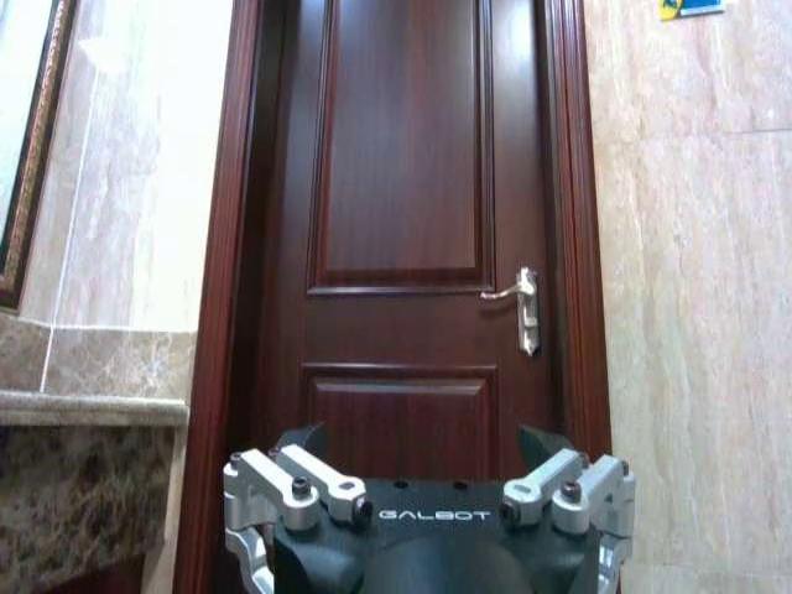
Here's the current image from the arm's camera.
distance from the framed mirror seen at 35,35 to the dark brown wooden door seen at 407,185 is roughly 0.902 m
